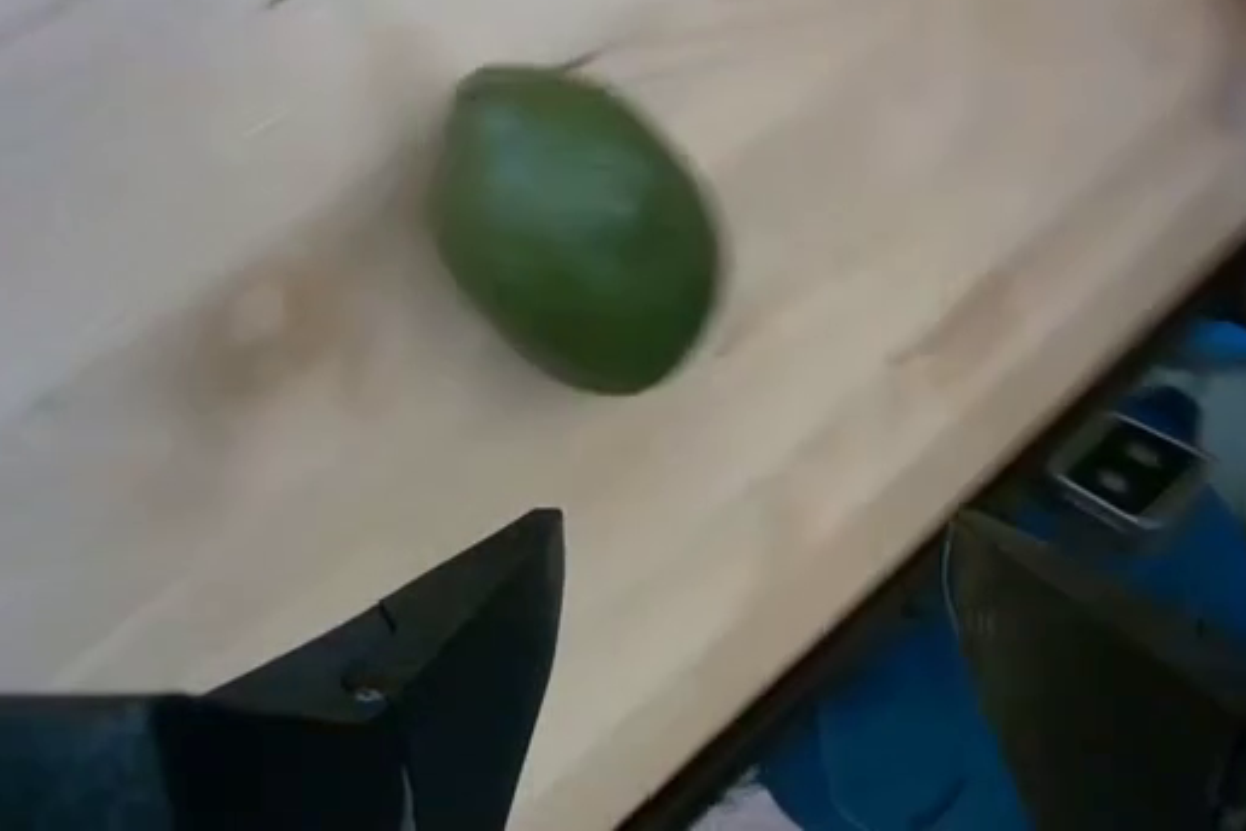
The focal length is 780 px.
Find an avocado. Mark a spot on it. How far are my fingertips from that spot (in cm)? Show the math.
Where the fingertips would meet: at (729, 541), depth ≈ 11.0 cm
Avocado: at (573, 230), depth ≈ 14.1 cm
Forward = object depth − fingertip depth = 14.1 − 11.0 = 3.1 cm
Right of the fingertips ≈ -2.5 cm
Down from the fingertips ≈ -5.0 cm
Distance = √(forward² + right² + down²) = √(3.1² + (-2.5)² + (-5.0)²) = 6.4 cm
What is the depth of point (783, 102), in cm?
20.9
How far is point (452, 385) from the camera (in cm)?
19.2
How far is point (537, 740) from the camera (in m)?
0.259
